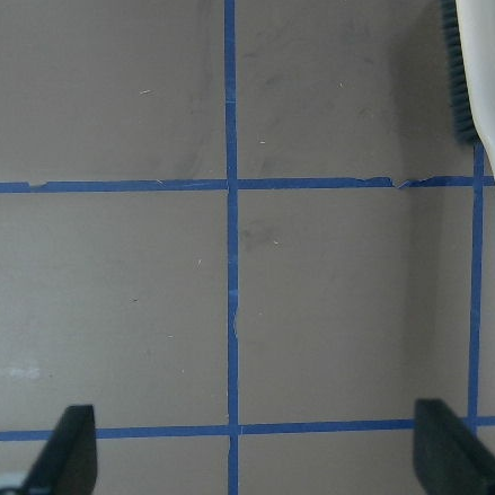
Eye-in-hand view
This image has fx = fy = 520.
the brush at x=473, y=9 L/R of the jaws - Right
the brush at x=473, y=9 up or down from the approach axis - Up
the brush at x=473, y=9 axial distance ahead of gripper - 30 cm
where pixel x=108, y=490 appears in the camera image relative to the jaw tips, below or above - Below
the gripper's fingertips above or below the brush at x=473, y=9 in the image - Below
